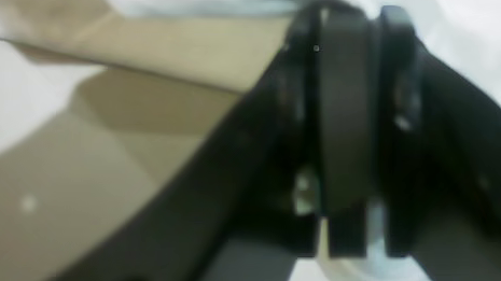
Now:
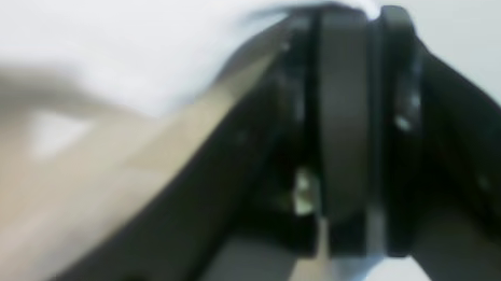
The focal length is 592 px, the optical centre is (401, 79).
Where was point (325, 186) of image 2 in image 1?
on the gripper
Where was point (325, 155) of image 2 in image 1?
on the gripper
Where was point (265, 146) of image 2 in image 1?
on the gripper
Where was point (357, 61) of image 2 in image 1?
on the gripper
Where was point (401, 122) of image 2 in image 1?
on the gripper
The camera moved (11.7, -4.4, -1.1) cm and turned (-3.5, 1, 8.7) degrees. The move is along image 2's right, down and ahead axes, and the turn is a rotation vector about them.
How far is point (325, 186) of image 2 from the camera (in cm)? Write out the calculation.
Same point in image 1: it moves with the camera, so can't triangulate
Estimated depth ≈ 9.7 cm
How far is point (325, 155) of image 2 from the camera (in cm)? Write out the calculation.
Same point in image 1: it moves with the camera, so can't triangulate
Estimated depth ≈ 9.6 cm
